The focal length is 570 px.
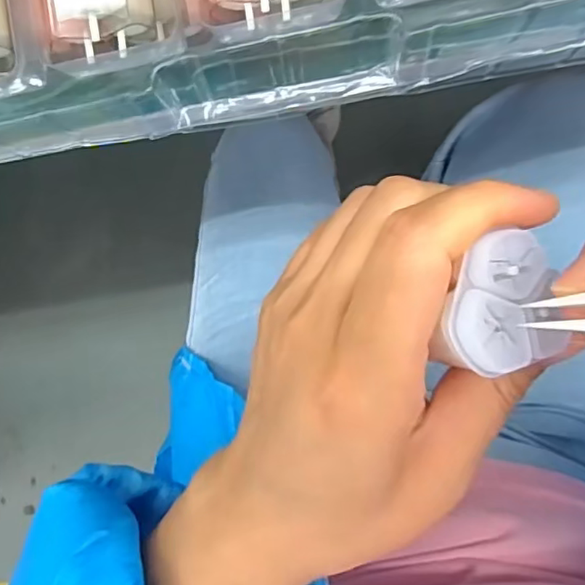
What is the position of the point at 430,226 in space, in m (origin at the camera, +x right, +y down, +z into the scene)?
(0.033, -0.017, 0.143)

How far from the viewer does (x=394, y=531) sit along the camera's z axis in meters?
0.17

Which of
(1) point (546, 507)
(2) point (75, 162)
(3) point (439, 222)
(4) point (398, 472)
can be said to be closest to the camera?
(3) point (439, 222)

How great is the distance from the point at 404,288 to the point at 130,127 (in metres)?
0.13

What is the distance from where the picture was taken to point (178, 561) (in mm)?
205

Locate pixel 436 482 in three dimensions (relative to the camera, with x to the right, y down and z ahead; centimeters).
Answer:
(3.9, 5.1, 17.2)

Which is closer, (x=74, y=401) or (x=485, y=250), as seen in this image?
(x=485, y=250)

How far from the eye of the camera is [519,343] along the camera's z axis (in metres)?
0.15

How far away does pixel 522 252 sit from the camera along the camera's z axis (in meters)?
0.15

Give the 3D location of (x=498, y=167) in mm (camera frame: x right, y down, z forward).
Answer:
(159, -100, 460)

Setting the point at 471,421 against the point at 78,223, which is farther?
the point at 78,223

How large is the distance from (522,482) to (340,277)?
0.18 metres

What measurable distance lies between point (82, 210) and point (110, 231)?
61mm

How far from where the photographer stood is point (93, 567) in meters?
0.20

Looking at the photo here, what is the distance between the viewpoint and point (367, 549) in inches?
6.98

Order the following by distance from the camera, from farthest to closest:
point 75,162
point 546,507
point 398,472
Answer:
point 75,162
point 546,507
point 398,472

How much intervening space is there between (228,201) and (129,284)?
0.58 meters

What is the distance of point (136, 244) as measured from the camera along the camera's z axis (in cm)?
97.9

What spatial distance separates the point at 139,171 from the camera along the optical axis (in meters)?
0.95

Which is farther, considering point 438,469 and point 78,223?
point 78,223

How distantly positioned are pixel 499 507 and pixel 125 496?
17.2 centimetres

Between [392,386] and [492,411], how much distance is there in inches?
1.66

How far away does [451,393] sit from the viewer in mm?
174
